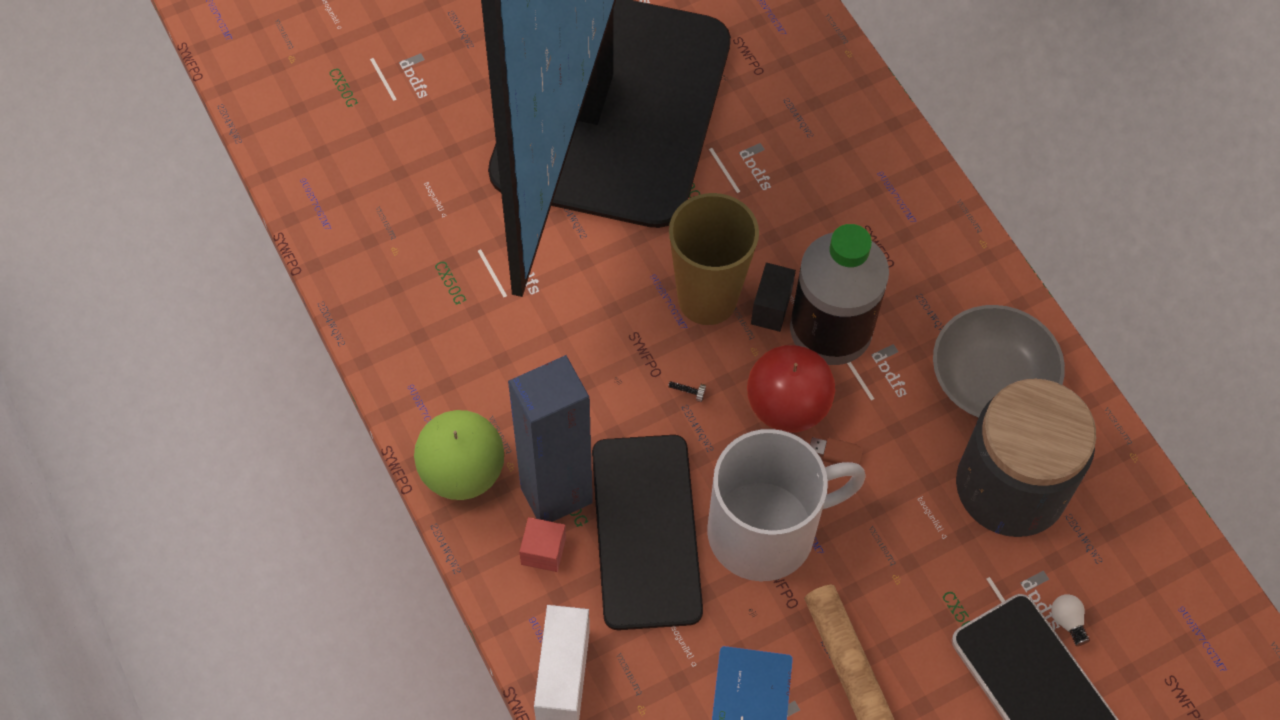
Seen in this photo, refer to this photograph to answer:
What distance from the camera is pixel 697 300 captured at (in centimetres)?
140.9

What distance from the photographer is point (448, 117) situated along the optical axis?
60.60 inches

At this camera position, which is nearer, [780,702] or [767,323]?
[780,702]

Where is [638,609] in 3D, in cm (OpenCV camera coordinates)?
(-0.1, 18.5, 133.4)

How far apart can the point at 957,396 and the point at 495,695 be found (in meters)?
0.75

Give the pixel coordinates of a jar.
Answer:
(1026, 457)

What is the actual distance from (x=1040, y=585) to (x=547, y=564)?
1.219 ft

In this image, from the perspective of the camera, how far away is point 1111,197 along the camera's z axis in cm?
224.7

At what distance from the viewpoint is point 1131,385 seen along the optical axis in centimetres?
212.9

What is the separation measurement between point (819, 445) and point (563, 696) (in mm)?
291

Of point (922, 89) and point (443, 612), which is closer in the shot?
point (443, 612)

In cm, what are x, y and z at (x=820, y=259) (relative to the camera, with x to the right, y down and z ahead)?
(13.6, -7.5, 135.0)

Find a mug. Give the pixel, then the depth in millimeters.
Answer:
(771, 498), 1380 millimeters

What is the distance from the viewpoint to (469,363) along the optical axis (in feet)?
4.70

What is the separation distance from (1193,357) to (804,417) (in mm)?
948

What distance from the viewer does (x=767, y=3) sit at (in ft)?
5.25

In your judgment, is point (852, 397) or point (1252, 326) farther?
point (1252, 326)

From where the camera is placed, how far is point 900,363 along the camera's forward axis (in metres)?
1.44

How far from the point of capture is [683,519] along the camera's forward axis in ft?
4.48
